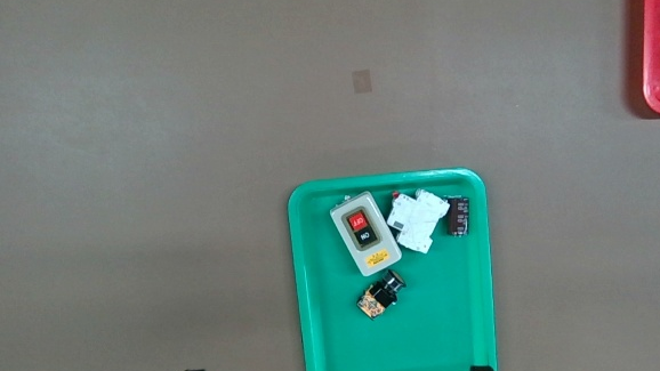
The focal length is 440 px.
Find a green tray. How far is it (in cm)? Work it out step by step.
Position in the image: (407, 359)
Edges: (298, 301), (491, 283)
Apparent size = sqrt((491 - 298)^2 + (301 - 283)^2) = 194 px
True size: about 26.6 cm
Depth = focal length * true size / apparent size = 440 * 26.6 / 194 = 60.3 cm
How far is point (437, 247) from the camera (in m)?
0.62
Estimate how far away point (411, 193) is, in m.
0.60
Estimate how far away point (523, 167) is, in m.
0.61
